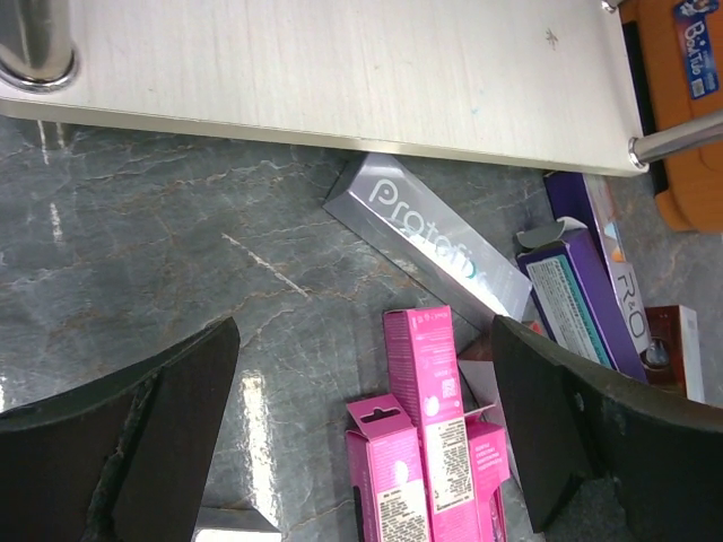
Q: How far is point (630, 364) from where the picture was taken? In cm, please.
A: Roughly 38.7 centimeters.
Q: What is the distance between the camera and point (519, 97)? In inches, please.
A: That's 13.0 inches.
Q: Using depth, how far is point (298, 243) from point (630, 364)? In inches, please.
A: Somewhere around 12.3 inches.
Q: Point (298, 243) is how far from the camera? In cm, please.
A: Roughly 28.5 centimeters.
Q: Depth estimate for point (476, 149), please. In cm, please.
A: Estimated at 29.4 centimeters.
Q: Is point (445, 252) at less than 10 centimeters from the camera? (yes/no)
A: no
